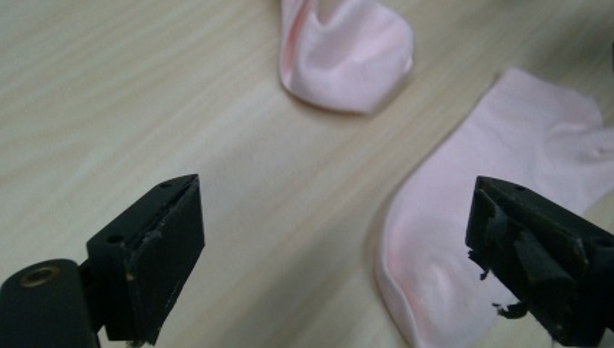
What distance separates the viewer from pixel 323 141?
6.84 inches

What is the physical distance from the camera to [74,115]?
0.17m

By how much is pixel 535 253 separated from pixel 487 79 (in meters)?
0.17

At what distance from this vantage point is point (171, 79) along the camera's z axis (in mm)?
180

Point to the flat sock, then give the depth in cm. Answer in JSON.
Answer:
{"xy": [481, 144], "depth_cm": 17.6}

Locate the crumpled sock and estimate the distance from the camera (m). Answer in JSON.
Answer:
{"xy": [348, 50], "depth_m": 0.184}

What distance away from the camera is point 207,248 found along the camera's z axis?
14.8 cm

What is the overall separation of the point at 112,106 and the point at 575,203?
0.26 meters

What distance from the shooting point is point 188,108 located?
17.4 cm

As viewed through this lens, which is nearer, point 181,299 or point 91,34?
point 181,299

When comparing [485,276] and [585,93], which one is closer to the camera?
[485,276]

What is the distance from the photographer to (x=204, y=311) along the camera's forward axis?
13.9 centimetres

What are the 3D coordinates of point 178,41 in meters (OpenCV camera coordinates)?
(-0.077, -0.080, 0.190)

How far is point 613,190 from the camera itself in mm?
178

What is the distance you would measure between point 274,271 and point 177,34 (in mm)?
153

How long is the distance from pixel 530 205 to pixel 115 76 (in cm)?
20.2

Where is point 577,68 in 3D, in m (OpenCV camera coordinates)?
(0.183, -0.070, 0.209)

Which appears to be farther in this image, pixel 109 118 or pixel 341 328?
pixel 109 118

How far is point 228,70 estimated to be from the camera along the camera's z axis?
0.19 meters
